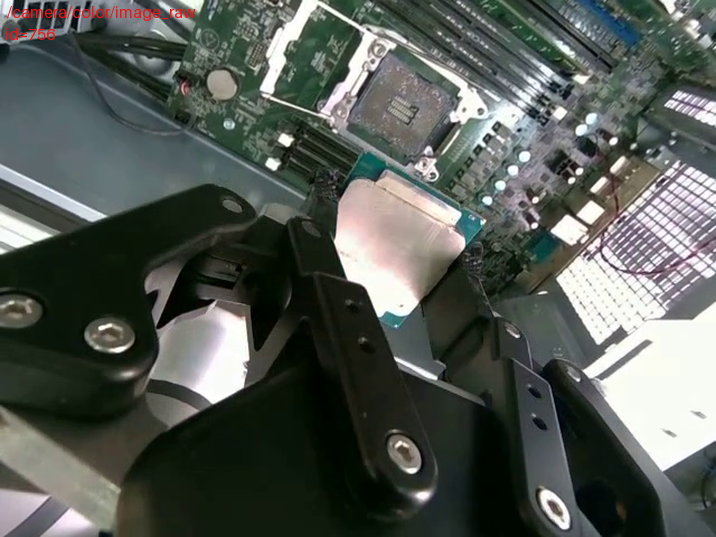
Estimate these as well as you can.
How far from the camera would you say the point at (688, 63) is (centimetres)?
25.7
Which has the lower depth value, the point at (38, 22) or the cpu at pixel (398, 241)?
cpu at pixel (398, 241)
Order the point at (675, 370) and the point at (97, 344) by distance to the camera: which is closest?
point at (97, 344)
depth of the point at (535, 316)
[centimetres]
31.3
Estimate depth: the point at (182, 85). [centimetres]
28.9
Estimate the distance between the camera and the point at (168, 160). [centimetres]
27.3
